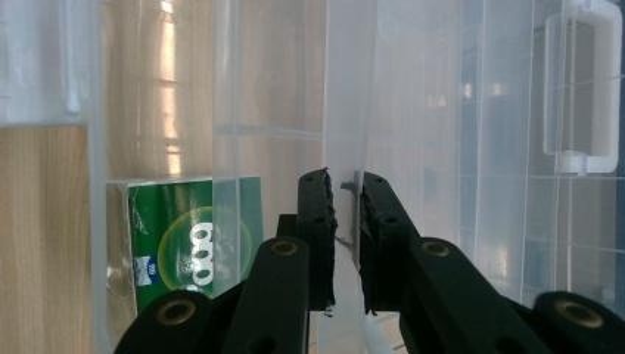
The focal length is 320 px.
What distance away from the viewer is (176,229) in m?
0.172

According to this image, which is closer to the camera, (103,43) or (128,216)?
(128,216)

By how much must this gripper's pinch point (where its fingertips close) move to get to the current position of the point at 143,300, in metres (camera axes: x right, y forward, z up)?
(-0.096, 0.052, -0.055)

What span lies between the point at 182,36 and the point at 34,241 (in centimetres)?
17.3

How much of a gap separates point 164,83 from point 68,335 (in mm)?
183

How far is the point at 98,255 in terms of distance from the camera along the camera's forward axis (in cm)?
21.3

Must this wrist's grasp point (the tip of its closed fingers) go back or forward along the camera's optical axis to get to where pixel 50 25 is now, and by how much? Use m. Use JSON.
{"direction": "forward", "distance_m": 0.034}

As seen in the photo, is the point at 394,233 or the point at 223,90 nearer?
the point at 394,233

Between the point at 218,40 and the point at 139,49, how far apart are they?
5.9cm

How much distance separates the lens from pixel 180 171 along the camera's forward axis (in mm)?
247

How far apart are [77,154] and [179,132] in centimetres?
6.7

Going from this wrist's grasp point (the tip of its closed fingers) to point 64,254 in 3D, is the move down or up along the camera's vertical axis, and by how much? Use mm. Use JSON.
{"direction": "down", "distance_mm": 41}

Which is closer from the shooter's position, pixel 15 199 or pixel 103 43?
pixel 15 199

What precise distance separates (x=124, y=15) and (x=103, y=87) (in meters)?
0.054

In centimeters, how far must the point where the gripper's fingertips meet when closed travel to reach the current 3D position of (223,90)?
18.5

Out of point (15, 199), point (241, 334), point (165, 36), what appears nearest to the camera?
point (241, 334)

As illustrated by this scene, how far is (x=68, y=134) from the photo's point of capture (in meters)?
0.206

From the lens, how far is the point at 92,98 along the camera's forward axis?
0.434 feet

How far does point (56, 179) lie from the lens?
0.665 feet

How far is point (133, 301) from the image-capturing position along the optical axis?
16.5cm

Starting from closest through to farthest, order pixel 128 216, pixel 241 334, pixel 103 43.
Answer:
pixel 241 334
pixel 128 216
pixel 103 43

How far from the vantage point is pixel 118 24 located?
22.1 cm

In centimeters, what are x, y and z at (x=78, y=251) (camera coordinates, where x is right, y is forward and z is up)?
(-15.4, 21.0, -4.9)

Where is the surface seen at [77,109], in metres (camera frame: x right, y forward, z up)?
(-0.096, 0.131, 0.028)

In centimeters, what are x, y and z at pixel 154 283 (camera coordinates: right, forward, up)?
(-8.2, 16.7, -5.6)

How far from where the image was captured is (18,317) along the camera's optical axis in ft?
0.634

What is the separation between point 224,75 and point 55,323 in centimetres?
20.7
